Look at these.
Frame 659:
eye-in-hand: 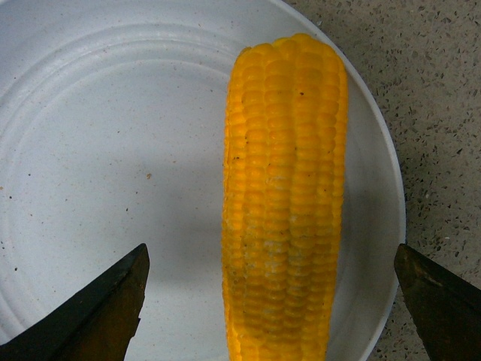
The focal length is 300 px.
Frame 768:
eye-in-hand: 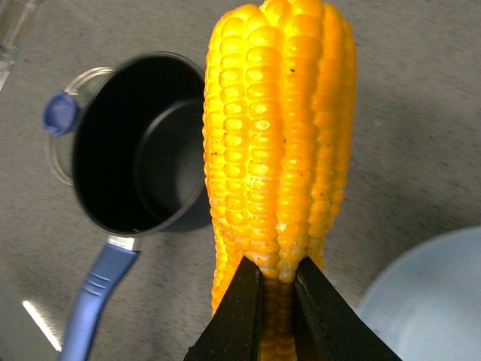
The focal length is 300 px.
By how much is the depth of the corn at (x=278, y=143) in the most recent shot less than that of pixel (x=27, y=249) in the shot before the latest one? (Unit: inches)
2.7 inches.
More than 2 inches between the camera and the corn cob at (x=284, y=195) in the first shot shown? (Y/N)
Y.
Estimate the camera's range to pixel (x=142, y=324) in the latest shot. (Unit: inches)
About 13.4 inches.
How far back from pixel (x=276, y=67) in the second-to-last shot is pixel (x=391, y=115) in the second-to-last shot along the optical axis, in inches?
About 2.1 inches.
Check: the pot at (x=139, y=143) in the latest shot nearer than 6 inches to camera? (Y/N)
N.
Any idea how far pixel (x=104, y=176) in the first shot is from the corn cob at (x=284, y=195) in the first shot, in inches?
About 3.8 inches.
